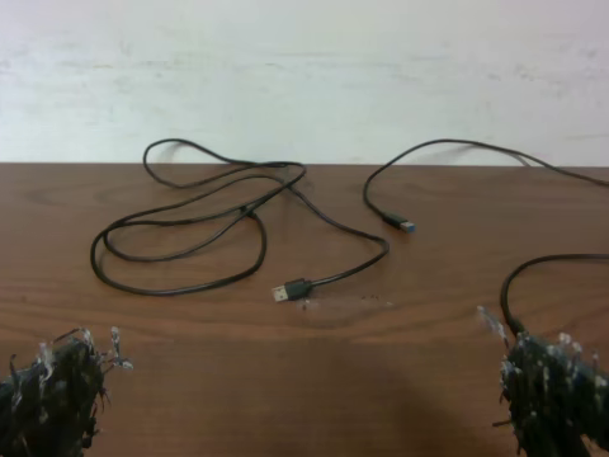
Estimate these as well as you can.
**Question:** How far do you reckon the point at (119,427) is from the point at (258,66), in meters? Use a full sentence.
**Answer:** The distance of the point at (119,427) from the point at (258,66) is about 0.445 meters.

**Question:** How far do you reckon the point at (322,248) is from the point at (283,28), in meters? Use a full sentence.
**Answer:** The distance of the point at (322,248) from the point at (283,28) is about 0.289 meters.

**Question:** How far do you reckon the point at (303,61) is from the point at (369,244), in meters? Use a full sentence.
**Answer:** The distance of the point at (303,61) from the point at (369,244) is about 0.264 meters.

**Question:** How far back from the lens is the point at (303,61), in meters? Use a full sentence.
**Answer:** In camera coordinates, the point at (303,61) has a depth of 0.538 meters.

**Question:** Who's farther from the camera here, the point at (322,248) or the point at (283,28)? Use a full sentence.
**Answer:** Of the point at (322,248) and the point at (283,28), the camera is farther from the point at (283,28).

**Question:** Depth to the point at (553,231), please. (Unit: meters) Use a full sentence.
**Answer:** From where the picture was taken, the point at (553,231) is about 0.473 meters away.

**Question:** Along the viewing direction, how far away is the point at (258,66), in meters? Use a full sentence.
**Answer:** Looking through the camera, the point at (258,66) is about 0.540 meters away.

